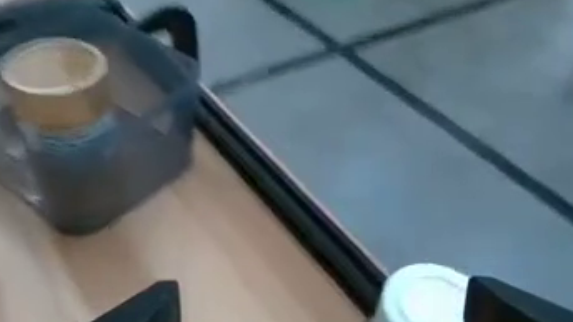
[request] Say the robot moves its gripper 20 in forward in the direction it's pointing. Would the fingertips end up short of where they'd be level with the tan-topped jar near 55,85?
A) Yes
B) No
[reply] B) No
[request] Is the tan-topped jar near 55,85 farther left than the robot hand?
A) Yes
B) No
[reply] A) Yes
